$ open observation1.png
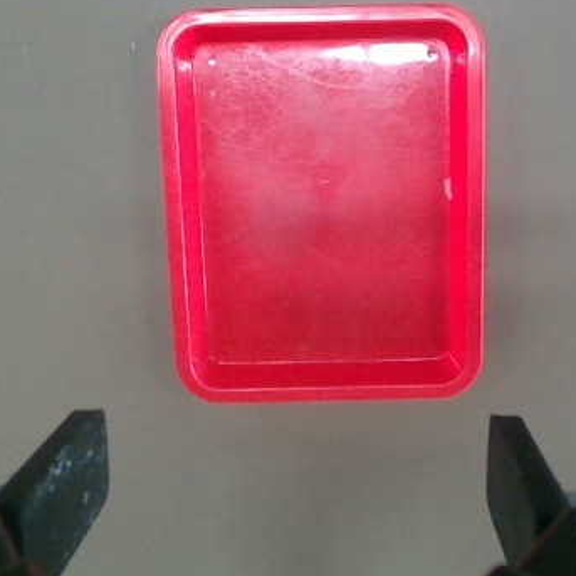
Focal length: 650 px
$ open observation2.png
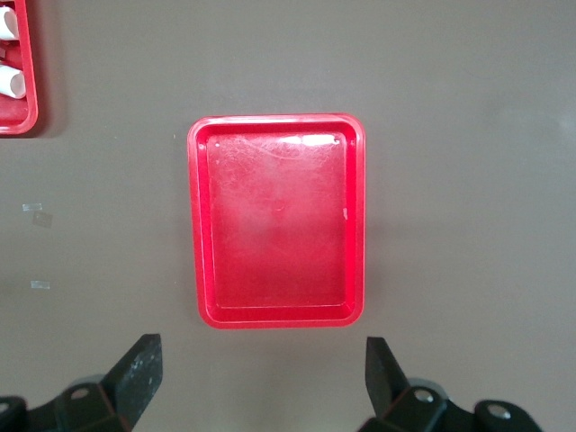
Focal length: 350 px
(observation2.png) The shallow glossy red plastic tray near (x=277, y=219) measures 10.5 inches across.
